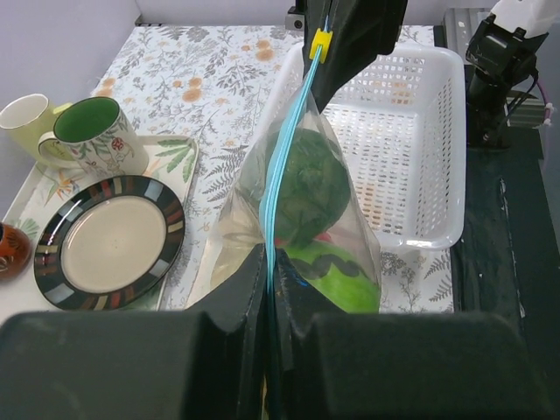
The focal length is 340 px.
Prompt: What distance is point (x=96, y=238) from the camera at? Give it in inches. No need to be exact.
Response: 20 in

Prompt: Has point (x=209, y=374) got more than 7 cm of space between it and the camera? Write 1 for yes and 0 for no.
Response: 0

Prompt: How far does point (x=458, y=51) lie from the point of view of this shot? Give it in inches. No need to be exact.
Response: 26 in

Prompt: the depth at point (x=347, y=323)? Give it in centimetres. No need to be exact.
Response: 3 cm

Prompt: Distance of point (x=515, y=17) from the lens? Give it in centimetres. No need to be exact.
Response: 44 cm

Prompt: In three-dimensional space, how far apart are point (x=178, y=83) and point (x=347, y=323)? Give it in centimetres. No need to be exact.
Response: 77 cm

